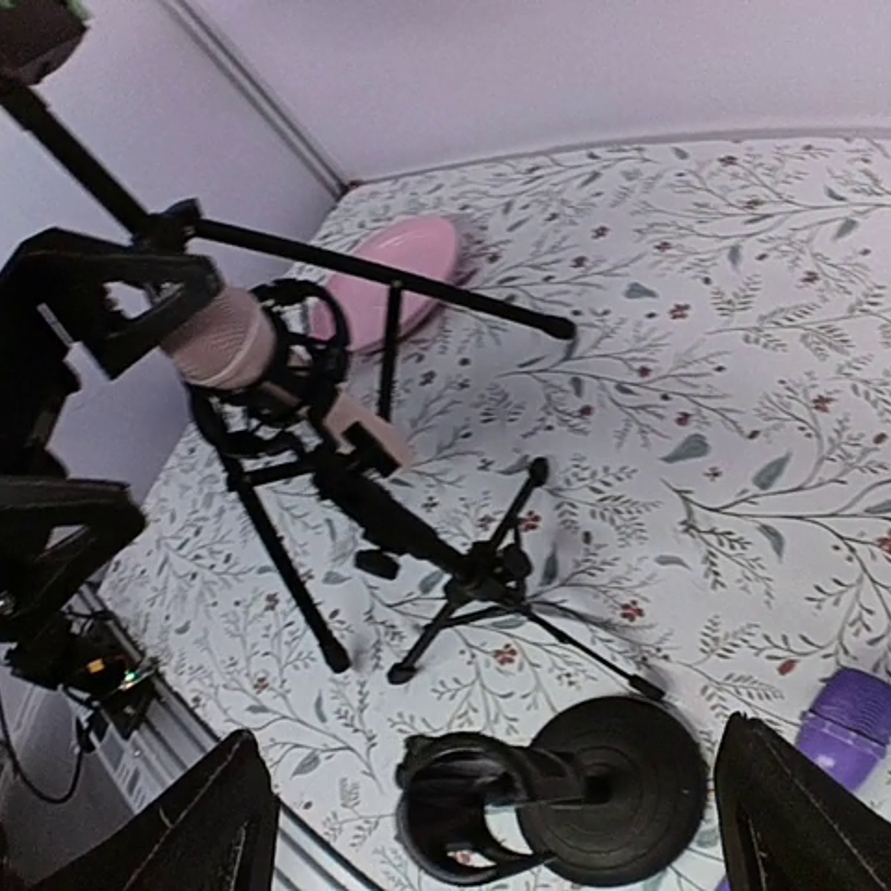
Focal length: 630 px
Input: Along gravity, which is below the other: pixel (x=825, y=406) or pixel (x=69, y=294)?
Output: pixel (x=825, y=406)
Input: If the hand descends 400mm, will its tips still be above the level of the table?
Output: No.
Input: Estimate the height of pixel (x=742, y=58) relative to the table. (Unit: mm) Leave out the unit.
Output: 75
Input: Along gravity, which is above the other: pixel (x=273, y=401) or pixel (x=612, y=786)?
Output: pixel (x=273, y=401)
